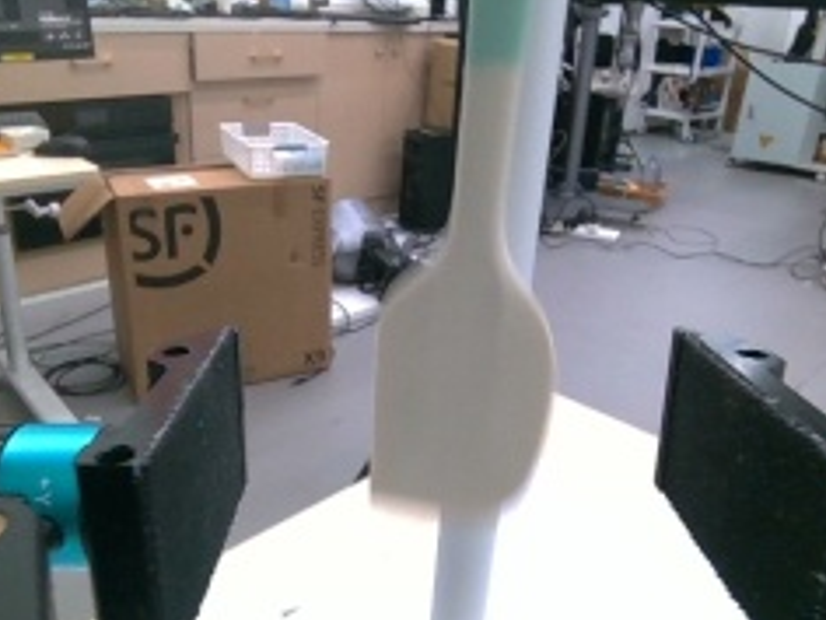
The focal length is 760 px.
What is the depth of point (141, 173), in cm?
179.8
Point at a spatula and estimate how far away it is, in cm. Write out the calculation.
Position in the image: (467, 369)
Edge pixels: (378, 341), (552, 349)
Size in the image = √((552 - 378)² + (349 - 341)²) = 174 px
Physical size ≈ 3.8 cm
Depth = focal length × physical size / size in the image = 760 × 3.8 / 174 = 16.6 cm
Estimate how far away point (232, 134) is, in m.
1.89
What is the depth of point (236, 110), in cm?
272.4
